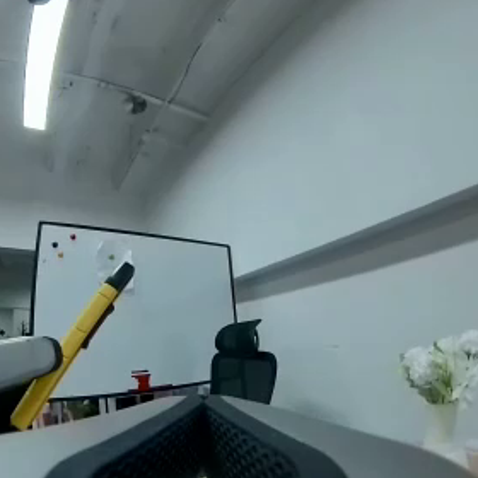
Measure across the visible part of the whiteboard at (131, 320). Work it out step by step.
Actual size ≈ 86.2 cm
Edge pixels: (125, 391), (139, 234)
Apparent size = √((139 - 125)² + (391 - 234)²) = 158 px
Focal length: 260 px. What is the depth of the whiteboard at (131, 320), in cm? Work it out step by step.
Depth = focal length · actual size / apparent size = 260 · 86.2 / 158 = 141.8 cm
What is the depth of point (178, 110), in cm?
203.2
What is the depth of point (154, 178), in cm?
315.8
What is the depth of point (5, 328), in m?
5.564
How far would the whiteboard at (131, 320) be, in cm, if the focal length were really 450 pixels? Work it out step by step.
Depth = focal length · actual size / apparent size = 450 · 86.2 / 158 = 245.5 cm
